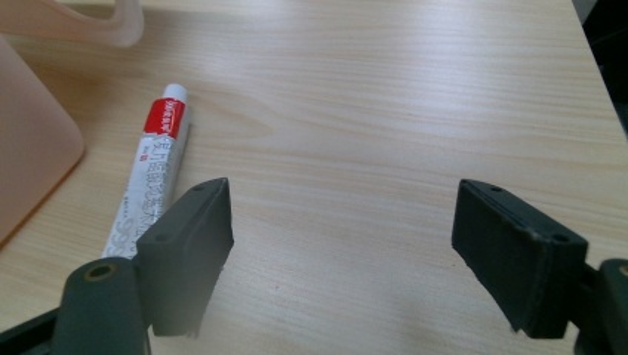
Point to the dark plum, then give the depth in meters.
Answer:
I don't see a dark plum.
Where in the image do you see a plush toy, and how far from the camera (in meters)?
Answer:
The camera can't see the plush toy from here.
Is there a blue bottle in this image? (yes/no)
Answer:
No
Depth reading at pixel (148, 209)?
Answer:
0.148m
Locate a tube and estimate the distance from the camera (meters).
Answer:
(151, 173), 0.158m
